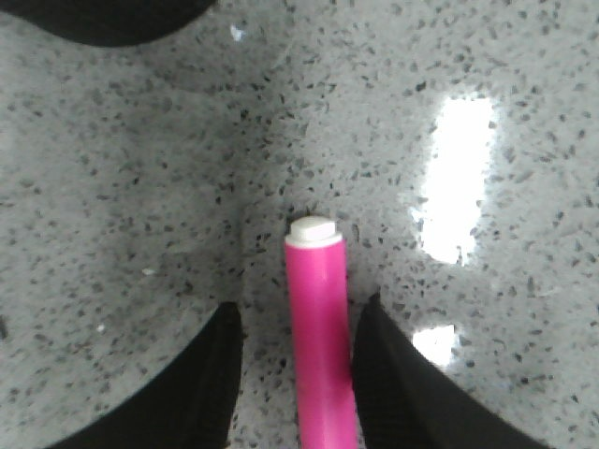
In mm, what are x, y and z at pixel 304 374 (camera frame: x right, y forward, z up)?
(1, 125, -46)

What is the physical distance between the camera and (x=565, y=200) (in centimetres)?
12.3

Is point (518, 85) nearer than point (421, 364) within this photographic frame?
No

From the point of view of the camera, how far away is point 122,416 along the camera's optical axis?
0.067 meters

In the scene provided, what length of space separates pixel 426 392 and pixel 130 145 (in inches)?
3.97

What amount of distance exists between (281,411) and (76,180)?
0.091 meters

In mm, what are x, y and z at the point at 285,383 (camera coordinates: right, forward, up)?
(-4, 138, -53)

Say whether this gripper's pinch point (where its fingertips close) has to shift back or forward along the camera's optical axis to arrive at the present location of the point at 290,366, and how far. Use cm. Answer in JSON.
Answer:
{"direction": "forward", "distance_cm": 2.1}

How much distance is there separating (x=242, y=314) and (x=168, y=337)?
0.024 metres

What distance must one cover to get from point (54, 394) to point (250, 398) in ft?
0.203

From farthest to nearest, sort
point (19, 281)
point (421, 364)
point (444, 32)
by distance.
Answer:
1. point (19, 281)
2. point (444, 32)
3. point (421, 364)

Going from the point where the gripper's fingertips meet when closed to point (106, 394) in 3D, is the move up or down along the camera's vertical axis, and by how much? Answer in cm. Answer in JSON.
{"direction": "down", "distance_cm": 2.5}

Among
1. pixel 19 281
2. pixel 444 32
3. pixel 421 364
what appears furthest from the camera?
pixel 19 281

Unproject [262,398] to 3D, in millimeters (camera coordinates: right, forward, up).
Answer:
(-11, 139, -58)

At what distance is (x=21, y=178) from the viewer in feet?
0.449

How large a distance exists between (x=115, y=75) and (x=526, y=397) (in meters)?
0.146

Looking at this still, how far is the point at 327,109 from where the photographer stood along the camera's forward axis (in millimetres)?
126

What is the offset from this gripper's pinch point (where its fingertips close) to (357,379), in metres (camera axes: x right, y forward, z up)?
(0.015, 0.003, -0.012)

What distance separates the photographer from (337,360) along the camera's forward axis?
123mm

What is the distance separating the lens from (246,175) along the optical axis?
13.0 centimetres

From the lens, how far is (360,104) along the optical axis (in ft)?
0.409

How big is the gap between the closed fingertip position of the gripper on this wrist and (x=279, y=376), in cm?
2.9

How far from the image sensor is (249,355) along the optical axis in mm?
138

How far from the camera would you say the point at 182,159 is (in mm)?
131

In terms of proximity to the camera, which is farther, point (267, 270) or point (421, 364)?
point (267, 270)

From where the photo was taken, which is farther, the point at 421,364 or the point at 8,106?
the point at 8,106

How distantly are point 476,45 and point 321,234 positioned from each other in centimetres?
6.3
